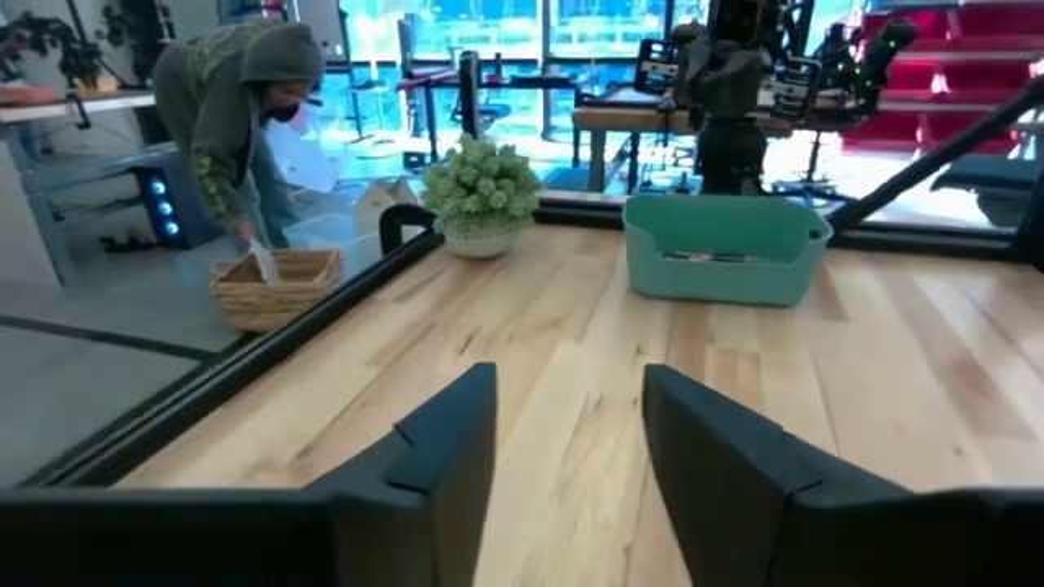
The real width of the small green plant is roughly 5.4 inches.
